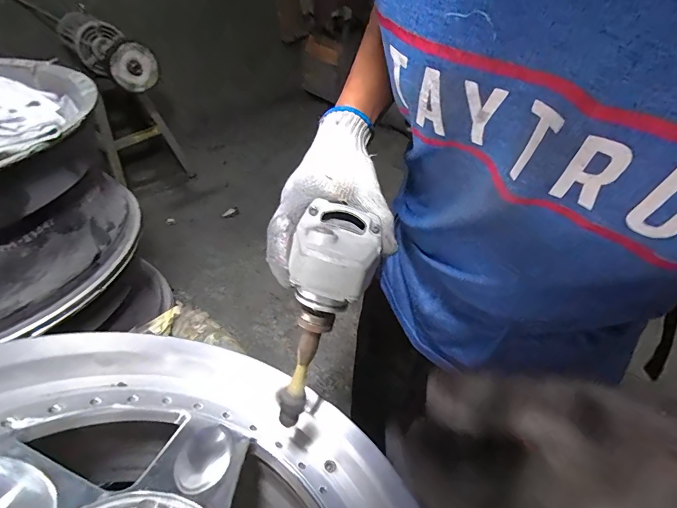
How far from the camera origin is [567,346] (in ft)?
1.19

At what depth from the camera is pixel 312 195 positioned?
0.34 meters

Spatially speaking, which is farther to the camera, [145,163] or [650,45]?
[145,163]

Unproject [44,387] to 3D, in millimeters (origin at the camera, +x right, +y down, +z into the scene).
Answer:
(-243, 111, 314)

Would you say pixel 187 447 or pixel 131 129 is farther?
pixel 131 129

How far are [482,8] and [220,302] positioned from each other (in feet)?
4.86

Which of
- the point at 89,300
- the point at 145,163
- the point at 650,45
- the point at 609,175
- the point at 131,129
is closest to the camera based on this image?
the point at 650,45

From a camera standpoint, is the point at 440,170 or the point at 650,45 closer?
the point at 650,45

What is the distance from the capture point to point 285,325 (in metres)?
1.44

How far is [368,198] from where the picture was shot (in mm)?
352

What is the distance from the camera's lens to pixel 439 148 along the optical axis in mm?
289

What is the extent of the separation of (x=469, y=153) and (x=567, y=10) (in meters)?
0.11

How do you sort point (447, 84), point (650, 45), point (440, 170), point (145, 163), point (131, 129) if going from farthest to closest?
point (145, 163), point (131, 129), point (440, 170), point (447, 84), point (650, 45)

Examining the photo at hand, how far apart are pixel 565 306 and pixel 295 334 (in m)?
1.20

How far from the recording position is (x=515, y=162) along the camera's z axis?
23.3 cm

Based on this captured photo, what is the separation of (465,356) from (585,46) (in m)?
0.33

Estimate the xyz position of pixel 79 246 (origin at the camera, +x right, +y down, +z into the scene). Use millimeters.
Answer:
(-409, -12, 599)

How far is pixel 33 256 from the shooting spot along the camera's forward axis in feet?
1.77

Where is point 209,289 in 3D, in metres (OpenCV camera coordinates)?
(-0.539, 0.151, 1.591)

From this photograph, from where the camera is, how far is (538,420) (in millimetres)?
200

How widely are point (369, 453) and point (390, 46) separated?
1.124 ft

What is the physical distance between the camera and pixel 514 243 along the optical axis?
0.28m

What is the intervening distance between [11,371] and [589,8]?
437 mm
